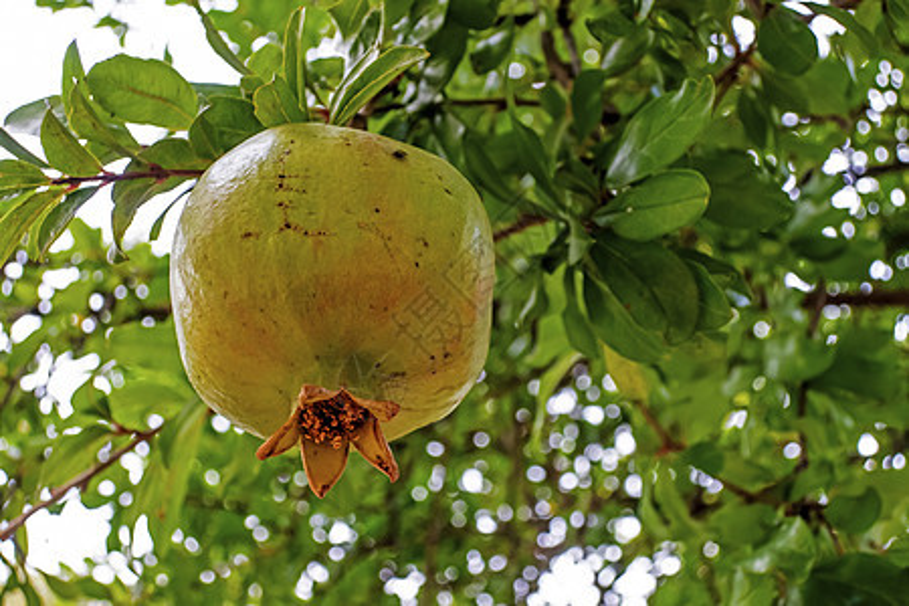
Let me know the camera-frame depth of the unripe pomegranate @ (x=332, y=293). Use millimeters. 357 millimeters
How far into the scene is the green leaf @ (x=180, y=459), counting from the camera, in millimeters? 541 millimeters
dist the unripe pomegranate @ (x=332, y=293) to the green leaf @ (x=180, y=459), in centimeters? 20.8 centimeters
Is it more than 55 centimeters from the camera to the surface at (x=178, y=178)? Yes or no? No
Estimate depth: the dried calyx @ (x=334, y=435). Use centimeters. 38.0 centimeters
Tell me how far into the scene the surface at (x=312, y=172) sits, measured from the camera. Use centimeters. 36.8 centimeters
